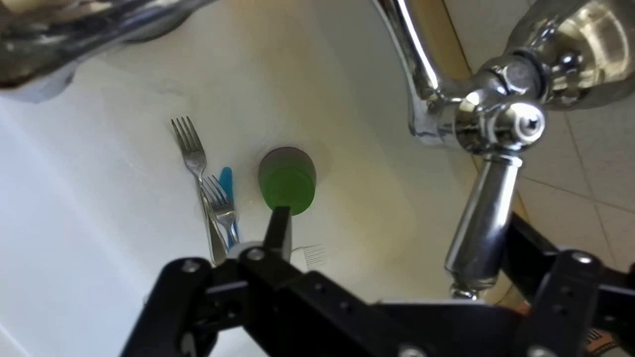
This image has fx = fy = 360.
Q: I need to know: is the spot at pixel (417, 39) over 100 millimeters from the camera? Reply YES or NO.
A: YES
Q: What's the depth to the spot at pixel (352, 268) in millimeters? No need to be exact. Tell me briefly.
A: The spot at pixel (352, 268) sits about 542 millimeters away.
Q: Range to the spot at pixel (144, 200) in millimeters? No need to be exact. Tell me briefly.
A: Looks like 478 millimeters.
Q: Do you think the spot at pixel (386, 102) or the spot at pixel (530, 182) is closer to the camera? Tell me briefly.
A: The spot at pixel (530, 182) is closer to the camera.
Q: how far between the spot at pixel (417, 39) and the spot at pixel (352, 268)
I need it in millimeters. No need to be exact. Tell me briefly.
A: Somewhere around 410 millimeters.
Q: camera to the spot at pixel (431, 232) distance pls
I need it in millimeters. No need to be exact. Tell me briefly.
A: 525 millimeters or so.
Q: Find the distance between the spot at pixel (238, 74) and the camera. I need it in millimeters. No need to be exact. Tell me briefly.
A: The spot at pixel (238, 74) sits about 464 millimeters away.
